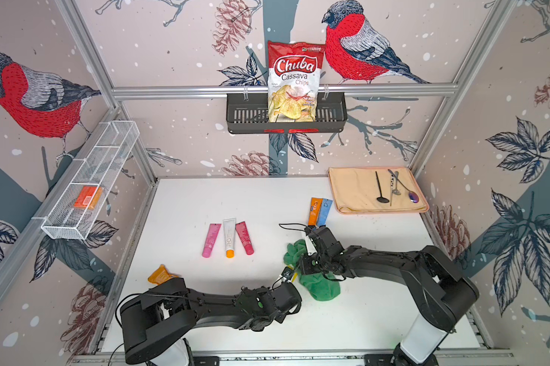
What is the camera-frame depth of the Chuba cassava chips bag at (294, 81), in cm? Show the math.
Opposite edges: (267, 81), (320, 81)
Actual size ≈ 17.0 cm
Size in the image = 320 - 267 = 53 px
Focal length ≈ 270 px
Depth = focal length × actual size / size in the image = 270 × 17.0 / 53 = 86.6 cm
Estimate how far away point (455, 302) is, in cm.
47.5
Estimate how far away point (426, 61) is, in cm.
90.5
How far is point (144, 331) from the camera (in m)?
0.439
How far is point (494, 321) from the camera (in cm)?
82.7
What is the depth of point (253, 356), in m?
0.778
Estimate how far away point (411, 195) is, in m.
1.156
